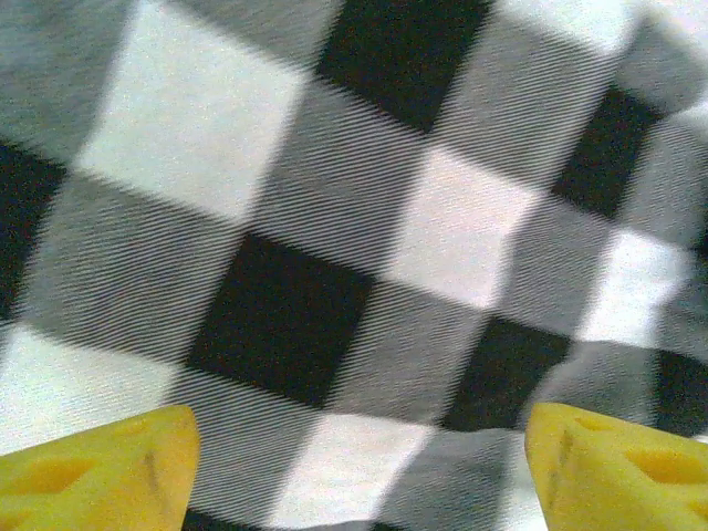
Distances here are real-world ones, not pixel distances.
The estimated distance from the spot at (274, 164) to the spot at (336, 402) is 7.0 centimetres.
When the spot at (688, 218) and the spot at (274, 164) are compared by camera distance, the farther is the spot at (688, 218).
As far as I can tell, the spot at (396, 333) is 12.9 centimetres from the camera.
